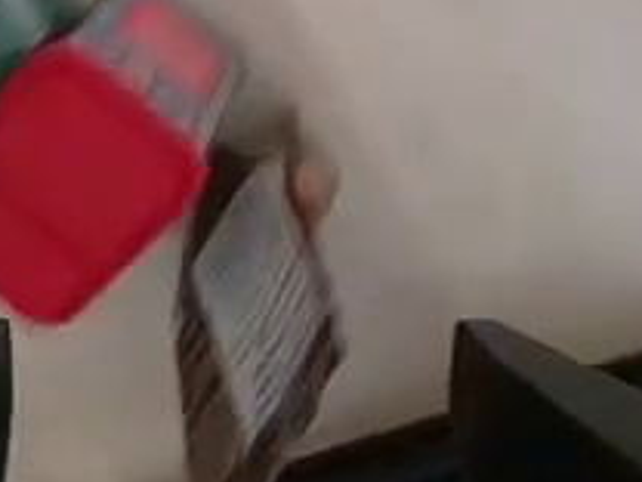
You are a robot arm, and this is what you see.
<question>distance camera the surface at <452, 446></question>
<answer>That's 13.0 inches.</answer>
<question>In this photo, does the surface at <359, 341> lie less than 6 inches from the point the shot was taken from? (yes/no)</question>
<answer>No</answer>
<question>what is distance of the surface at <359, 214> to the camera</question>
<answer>It's roughly 12.0 inches from the lens.</answer>
